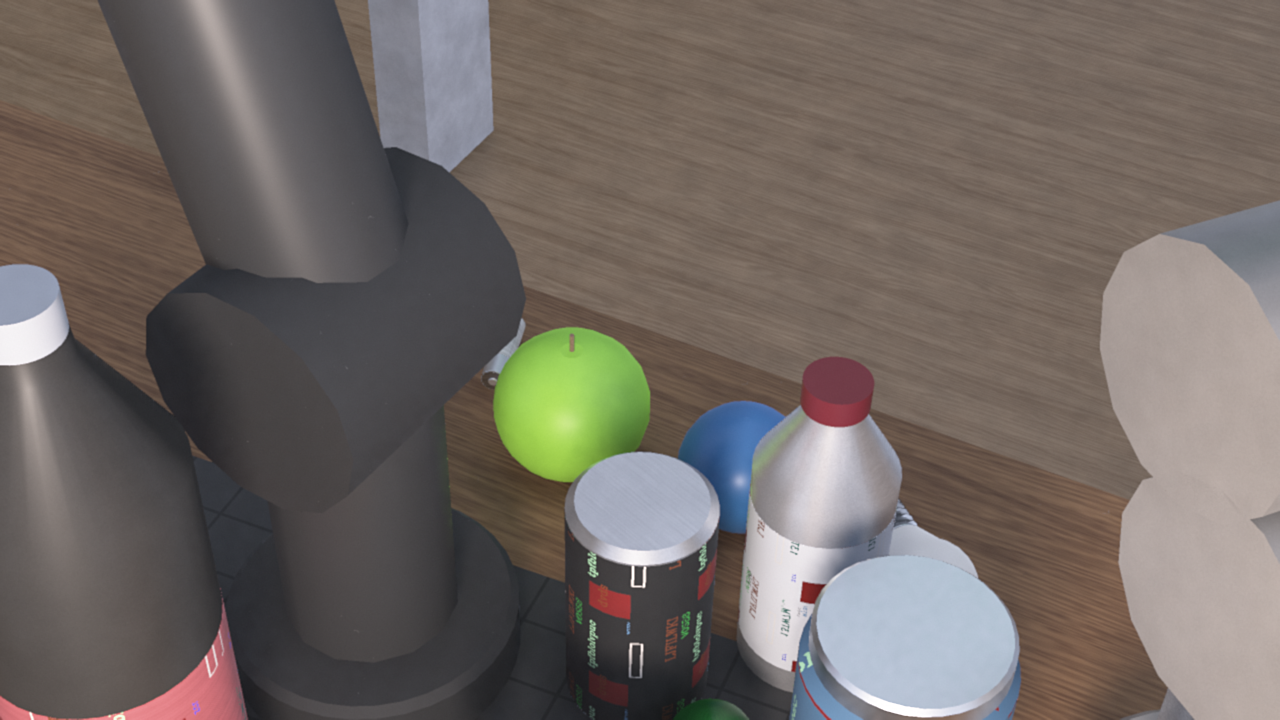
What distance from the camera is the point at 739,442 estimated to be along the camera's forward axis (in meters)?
0.853

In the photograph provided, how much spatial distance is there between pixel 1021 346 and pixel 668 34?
82.7 cm

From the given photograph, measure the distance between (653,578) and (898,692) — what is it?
11.8cm

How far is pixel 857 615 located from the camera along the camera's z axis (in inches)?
27.06

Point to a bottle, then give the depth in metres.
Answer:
(812, 511), 0.740 metres

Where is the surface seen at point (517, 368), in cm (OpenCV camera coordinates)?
(-6.2, 0.4, 88.6)

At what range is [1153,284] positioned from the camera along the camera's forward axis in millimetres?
582

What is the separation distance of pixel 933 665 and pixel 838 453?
0.345 feet

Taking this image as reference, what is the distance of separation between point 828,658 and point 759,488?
105 mm

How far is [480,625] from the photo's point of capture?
31.48 inches

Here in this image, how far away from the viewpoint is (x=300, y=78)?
614mm

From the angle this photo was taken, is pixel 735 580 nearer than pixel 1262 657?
No

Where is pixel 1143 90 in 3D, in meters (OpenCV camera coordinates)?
(0.741, -0.397, 2.572)

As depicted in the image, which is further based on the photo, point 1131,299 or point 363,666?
point 363,666

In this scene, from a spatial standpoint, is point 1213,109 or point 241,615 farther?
point 1213,109

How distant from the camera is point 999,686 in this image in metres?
0.664

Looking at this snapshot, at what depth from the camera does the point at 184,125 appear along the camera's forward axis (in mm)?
616

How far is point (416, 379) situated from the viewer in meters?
0.669
